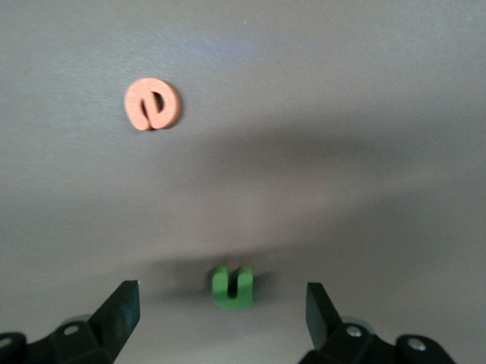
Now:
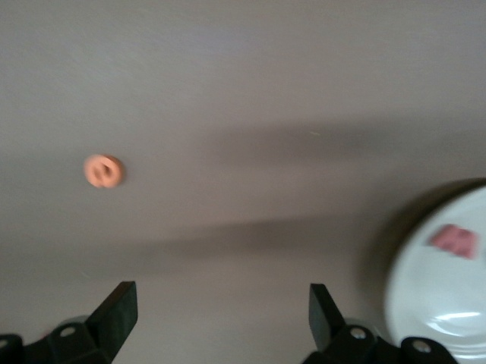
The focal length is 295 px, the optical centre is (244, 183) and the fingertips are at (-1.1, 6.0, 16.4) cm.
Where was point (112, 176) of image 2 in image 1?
[164, 111]
